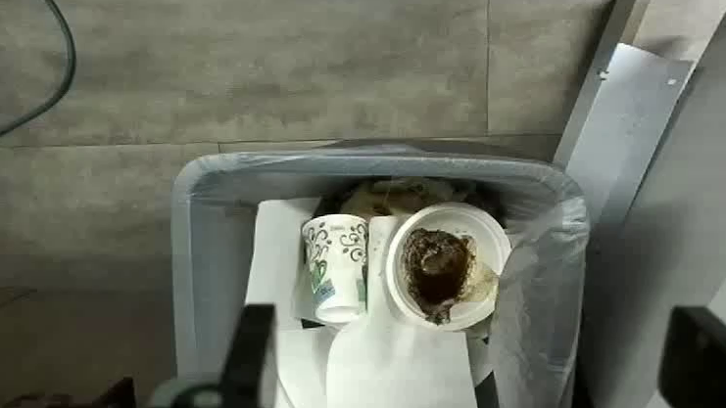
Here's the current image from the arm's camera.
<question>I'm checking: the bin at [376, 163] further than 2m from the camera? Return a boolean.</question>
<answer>False</answer>
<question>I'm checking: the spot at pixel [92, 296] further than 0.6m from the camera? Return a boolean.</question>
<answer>True</answer>
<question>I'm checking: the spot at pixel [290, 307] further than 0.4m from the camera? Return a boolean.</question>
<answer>True</answer>
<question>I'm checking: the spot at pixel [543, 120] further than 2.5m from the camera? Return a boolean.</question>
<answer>False</answer>
